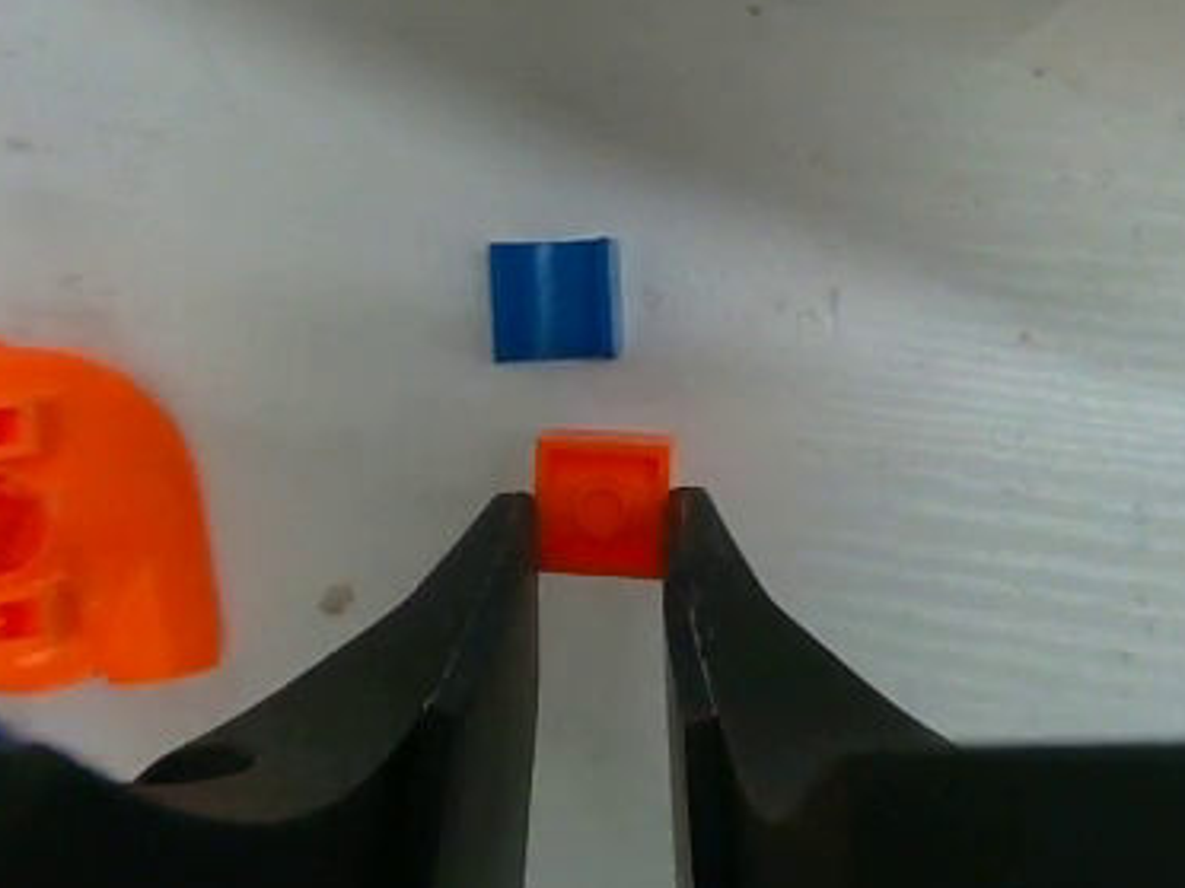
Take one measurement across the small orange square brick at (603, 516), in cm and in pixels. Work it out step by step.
Actual span ≈ 1.7 cm
Edges: (603, 434), (603, 574)
Span in the image = 574 - 434 = 140 px
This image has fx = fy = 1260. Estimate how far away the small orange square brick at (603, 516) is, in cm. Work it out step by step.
Depth = focal length * actual span / span in the image = 1260 * 1.7 / 140 = 15.3 cm
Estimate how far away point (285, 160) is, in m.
0.17
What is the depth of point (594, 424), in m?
0.17
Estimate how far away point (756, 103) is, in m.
0.16
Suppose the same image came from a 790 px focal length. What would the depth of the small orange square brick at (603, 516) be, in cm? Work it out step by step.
Depth = focal length * actual span / span in the image = 790 * 1.7 / 140 = 9.6 cm
